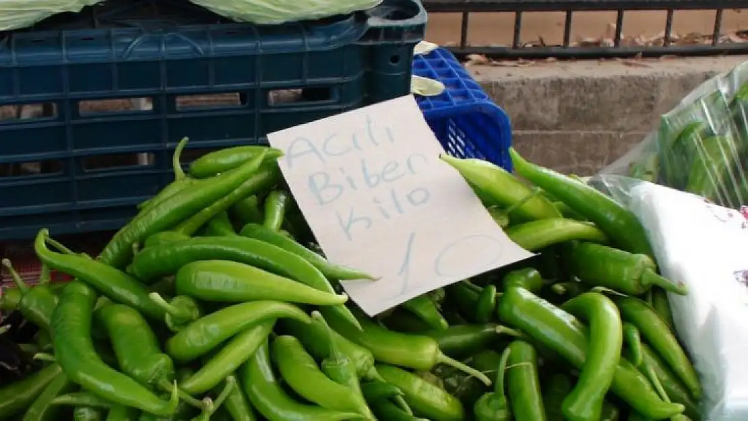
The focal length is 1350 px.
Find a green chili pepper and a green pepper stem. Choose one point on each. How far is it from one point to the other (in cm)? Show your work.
Green chili pepper: pixel (230, 252), depth ≈ 102.1 cm
Green pepper stem: pixel (463, 368), depth ≈ 99.5 cm
Gap across the image ≈ 19.3 cm
Depth gap = 102.1 − 99.5 = 2.6 cm
Total distance = √(gap across the image² + depth gap²) = √(19.3² + 2.6²) = 19.5 cm
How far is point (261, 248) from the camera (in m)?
1.014
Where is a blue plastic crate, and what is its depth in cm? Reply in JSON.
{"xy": [463, 110], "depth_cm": 139.1}
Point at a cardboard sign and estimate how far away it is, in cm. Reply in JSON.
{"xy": [389, 203], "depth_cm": 110.6}
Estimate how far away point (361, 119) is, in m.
1.169
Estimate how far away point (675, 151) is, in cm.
123.2
